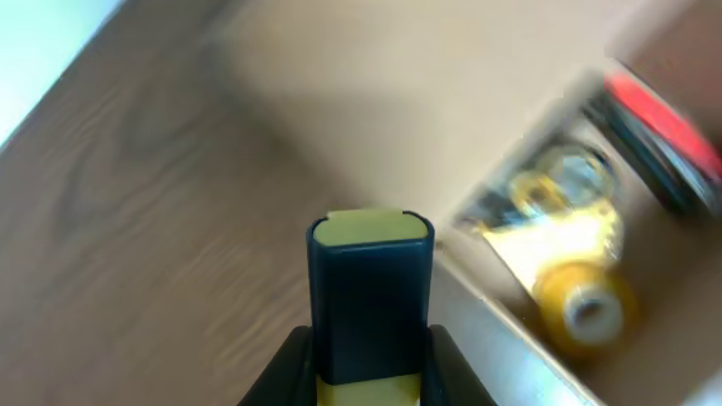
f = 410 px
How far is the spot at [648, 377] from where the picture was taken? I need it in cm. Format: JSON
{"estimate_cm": 26.9}

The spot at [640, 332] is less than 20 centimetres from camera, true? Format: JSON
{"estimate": false}

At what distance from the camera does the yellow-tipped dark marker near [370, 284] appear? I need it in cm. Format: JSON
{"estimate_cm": 7.6}

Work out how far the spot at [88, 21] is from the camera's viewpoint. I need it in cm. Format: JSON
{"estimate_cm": 36.3}

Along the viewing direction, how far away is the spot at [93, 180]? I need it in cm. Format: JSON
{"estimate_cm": 35.8}

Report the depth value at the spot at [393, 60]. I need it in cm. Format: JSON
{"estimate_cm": 31.7}

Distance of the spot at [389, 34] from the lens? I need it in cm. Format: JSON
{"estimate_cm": 31.9}

